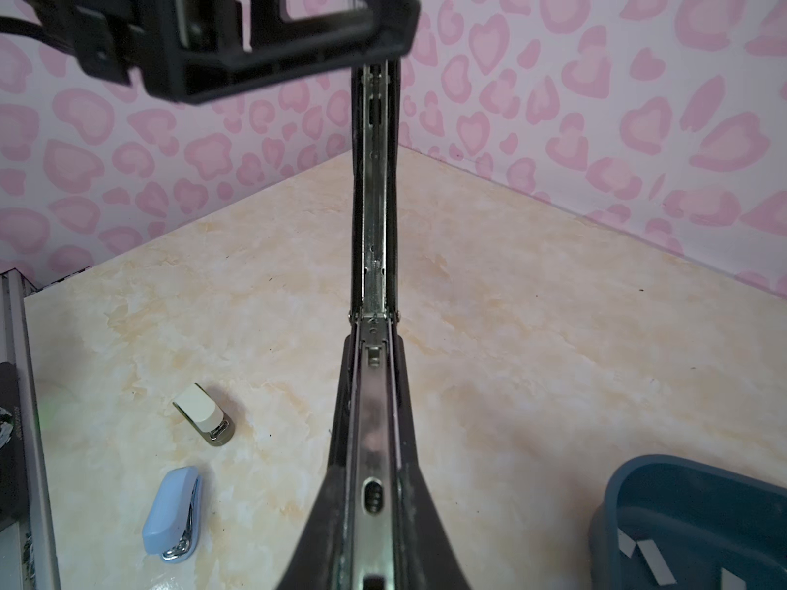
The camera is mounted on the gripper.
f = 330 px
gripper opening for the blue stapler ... 0.039 m
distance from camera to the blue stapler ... 0.241 m
